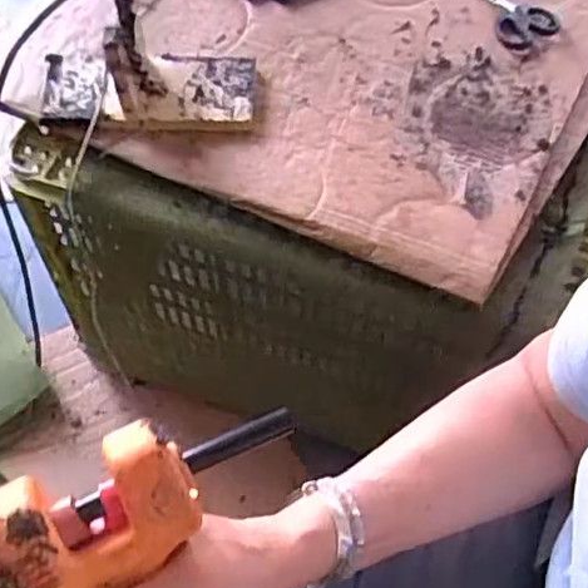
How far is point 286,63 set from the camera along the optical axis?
0.781 metres

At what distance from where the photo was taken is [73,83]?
2.464 ft

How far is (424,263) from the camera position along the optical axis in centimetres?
63.1

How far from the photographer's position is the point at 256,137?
72.5 cm

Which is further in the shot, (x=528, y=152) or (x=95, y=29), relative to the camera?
(x=95, y=29)

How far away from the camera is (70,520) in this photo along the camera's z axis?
0.271 meters

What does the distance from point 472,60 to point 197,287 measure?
347 mm

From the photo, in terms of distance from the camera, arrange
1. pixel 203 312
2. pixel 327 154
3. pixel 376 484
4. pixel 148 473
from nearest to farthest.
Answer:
pixel 148 473
pixel 376 484
pixel 327 154
pixel 203 312

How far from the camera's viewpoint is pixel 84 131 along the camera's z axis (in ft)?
2.424

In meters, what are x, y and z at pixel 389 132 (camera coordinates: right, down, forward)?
(0.087, -0.140, 0.724)

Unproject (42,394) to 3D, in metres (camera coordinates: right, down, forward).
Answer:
(-0.317, 0.130, 0.896)

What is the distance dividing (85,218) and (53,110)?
99 mm

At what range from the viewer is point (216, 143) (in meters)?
0.719

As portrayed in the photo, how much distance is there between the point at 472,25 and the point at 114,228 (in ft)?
1.358

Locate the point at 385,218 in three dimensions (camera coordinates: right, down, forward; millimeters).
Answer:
(79, -58, 660)

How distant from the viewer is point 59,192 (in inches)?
28.57

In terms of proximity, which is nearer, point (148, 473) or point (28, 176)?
point (148, 473)

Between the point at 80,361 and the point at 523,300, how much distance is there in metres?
0.583

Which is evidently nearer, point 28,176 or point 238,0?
point 28,176

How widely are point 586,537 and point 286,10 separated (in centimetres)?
64.4

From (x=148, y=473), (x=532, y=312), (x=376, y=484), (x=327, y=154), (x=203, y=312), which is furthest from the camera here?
(x=203, y=312)

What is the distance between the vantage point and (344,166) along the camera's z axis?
70.2 cm

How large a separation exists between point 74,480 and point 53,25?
497 mm
